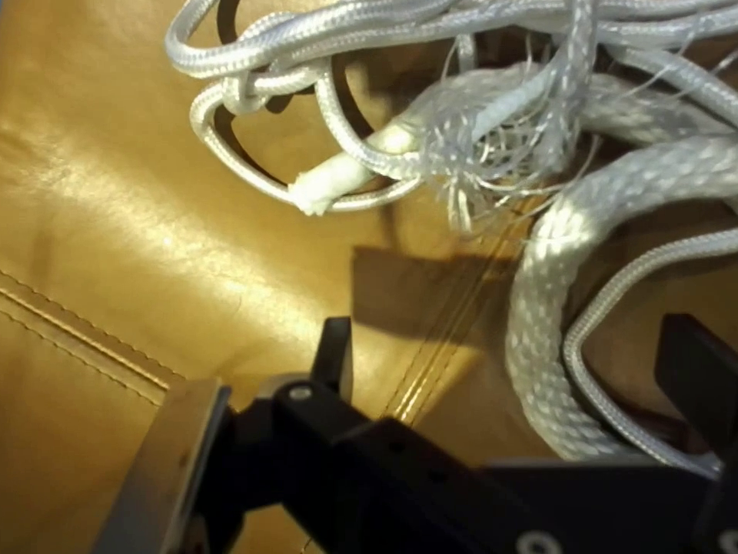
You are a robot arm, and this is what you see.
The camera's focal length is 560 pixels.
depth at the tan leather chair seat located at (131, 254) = 228 mm.
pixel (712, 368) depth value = 126 mm.
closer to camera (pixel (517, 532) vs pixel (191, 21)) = Pixel (517, 532).
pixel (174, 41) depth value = 189 mm.
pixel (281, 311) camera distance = 219 mm.
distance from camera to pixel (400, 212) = 197 mm.
